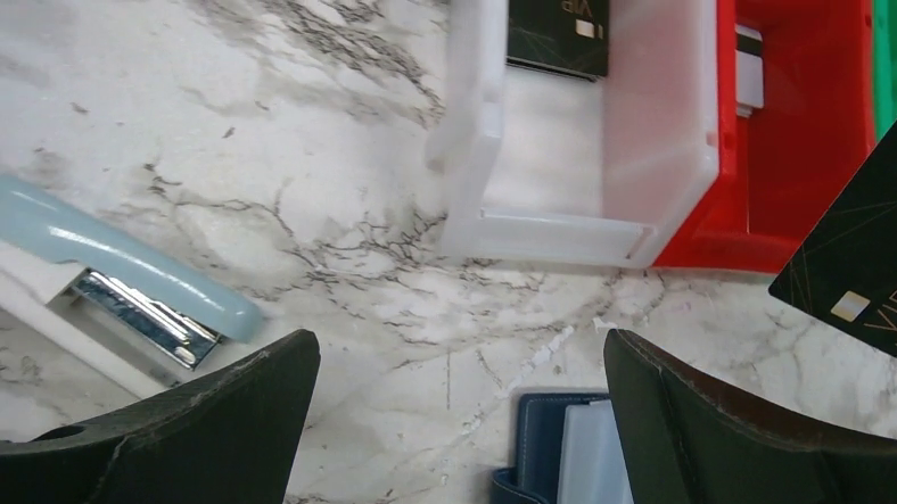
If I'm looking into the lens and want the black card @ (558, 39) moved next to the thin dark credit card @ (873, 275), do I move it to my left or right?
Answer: left
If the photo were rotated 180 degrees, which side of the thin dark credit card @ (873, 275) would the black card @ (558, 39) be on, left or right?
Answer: right
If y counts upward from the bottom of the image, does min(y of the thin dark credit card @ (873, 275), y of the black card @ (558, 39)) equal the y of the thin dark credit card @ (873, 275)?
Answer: yes
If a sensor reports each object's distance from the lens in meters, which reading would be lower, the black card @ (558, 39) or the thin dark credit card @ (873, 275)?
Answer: the thin dark credit card
